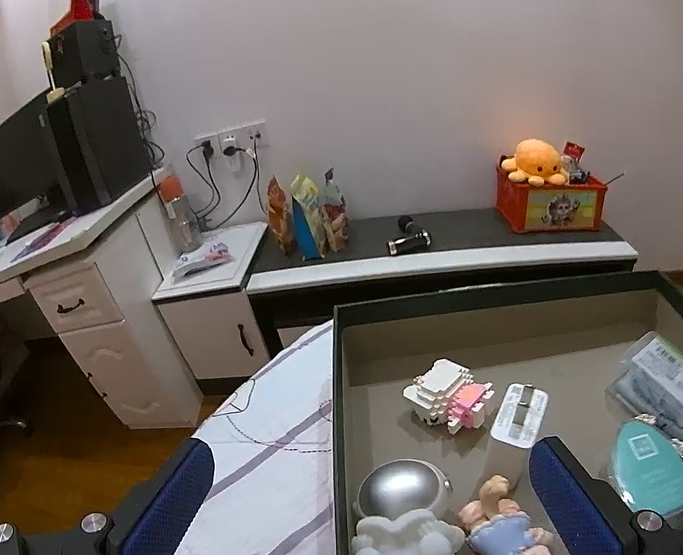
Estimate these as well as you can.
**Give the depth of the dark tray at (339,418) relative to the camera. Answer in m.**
Somewhere near 0.191 m.

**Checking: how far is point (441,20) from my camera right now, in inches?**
It's roughly 37.2 in from the lens.

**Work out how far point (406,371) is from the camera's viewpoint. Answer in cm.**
That's 27.0 cm.

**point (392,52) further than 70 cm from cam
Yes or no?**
yes

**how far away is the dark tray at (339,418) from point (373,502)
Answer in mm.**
They're about 49 mm apart.

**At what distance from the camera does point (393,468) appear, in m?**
Roughly 0.168 m.

